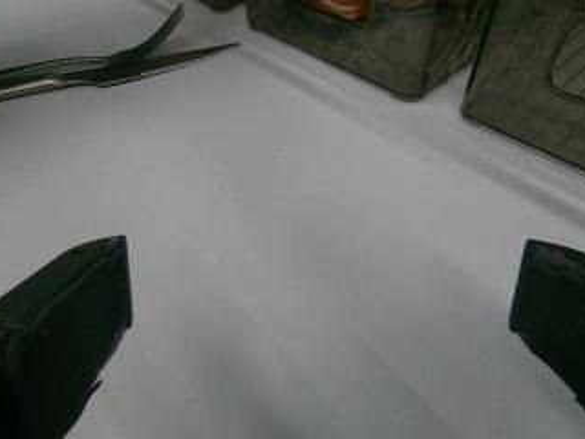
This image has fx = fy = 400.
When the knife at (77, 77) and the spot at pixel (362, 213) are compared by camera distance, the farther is the knife at (77, 77).
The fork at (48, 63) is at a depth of 26.3 cm.
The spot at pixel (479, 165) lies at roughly 18.6 cm from the camera.
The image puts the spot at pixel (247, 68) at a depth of 25.2 cm.
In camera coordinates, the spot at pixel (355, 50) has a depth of 22.5 cm.
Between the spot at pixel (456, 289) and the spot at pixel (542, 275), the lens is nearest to the spot at pixel (542, 275).
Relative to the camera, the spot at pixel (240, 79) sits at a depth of 24.5 cm.
